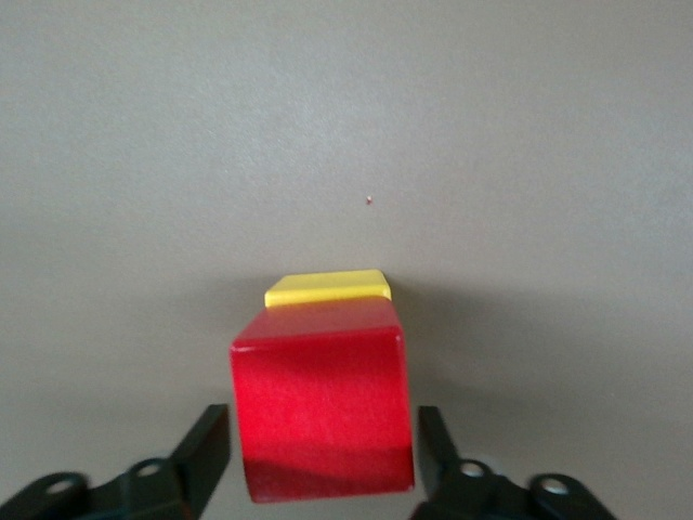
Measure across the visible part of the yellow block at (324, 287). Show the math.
True size ≈ 4.9 cm
Edge pixels: (266, 292), (387, 283)
Apparent size = sqrt((387 - 266)^2 + (292 - 283)^2) = 121 px
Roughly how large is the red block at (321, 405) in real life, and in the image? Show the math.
True size ≈ 6.3 cm
Edge pixels: (313, 303), (330, 496)
Apparent size = sqrt((330 - 313)^2 + (496 - 303)^2) = 194 px
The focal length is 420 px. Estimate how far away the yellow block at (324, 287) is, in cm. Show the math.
Depth = focal length * true size / apparent size = 420 * 4.9 / 121 = 17.0 cm
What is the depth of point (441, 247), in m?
0.210
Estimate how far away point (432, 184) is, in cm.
20.7
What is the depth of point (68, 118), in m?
0.204
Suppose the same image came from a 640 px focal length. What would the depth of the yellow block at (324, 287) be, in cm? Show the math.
Depth = focal length * true size / apparent size = 640 * 4.9 / 121 = 25.9 cm
